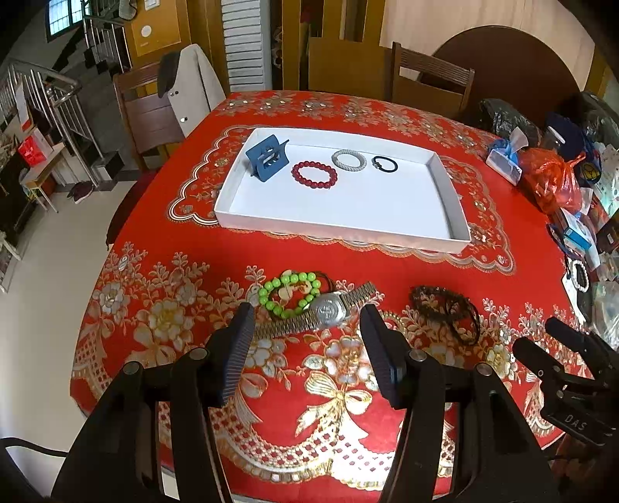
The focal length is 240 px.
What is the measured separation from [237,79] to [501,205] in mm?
1198

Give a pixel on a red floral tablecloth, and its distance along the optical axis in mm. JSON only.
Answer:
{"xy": [503, 217], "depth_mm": 343}

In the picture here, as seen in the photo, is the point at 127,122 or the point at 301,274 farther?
the point at 127,122

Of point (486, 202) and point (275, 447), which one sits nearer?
point (275, 447)

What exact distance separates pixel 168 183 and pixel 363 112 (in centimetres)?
47.2

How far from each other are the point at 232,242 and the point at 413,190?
0.949 feet

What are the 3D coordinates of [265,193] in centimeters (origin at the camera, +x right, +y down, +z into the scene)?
(-6.0, -8.6, 33.3)

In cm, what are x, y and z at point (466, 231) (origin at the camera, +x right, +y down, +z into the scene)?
(22.1, -3.0, 27.5)

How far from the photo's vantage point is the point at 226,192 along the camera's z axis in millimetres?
303

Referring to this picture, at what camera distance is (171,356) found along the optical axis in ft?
0.692

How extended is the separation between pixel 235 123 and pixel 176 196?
240 millimetres

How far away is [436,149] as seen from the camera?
43.8 centimetres

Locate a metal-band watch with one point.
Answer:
(329, 310)

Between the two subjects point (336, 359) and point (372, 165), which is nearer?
point (336, 359)

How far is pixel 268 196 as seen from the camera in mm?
330

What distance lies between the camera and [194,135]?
437mm

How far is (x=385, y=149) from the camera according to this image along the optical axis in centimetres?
38.8

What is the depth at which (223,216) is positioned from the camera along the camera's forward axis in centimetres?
28.0

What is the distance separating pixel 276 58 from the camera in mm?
931
